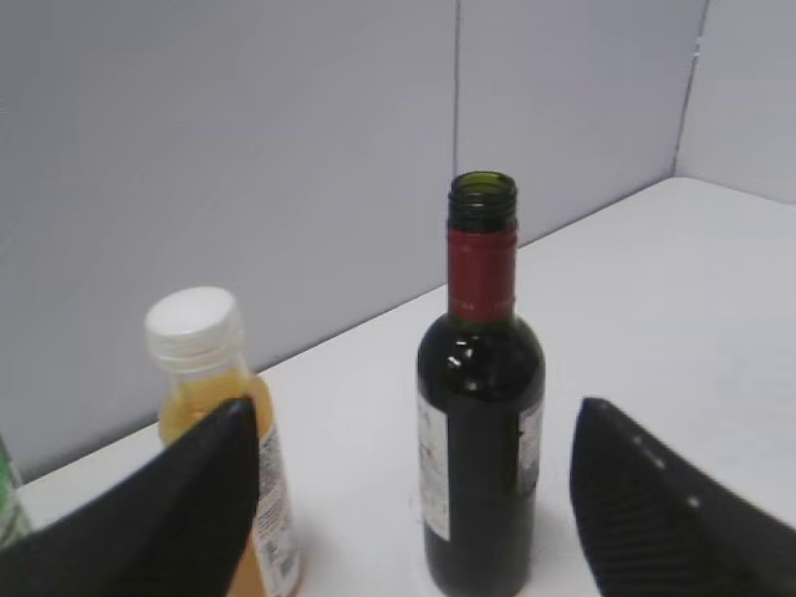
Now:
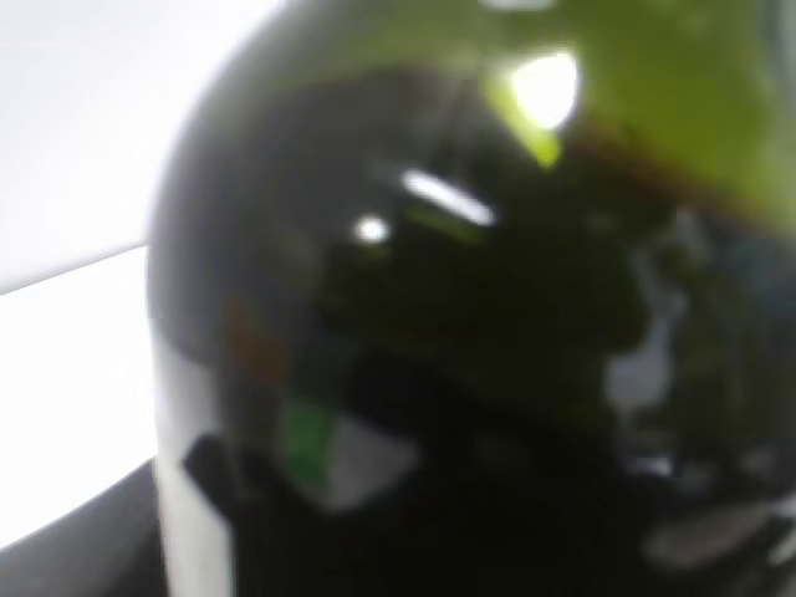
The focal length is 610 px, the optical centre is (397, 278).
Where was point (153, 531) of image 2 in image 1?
on the gripper
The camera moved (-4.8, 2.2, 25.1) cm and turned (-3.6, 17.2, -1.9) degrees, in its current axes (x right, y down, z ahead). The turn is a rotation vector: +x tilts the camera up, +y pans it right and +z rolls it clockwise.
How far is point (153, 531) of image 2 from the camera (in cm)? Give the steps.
Match in image 1: it moves with the camera, so can't triangulate
Depth ≈ 7.7 cm
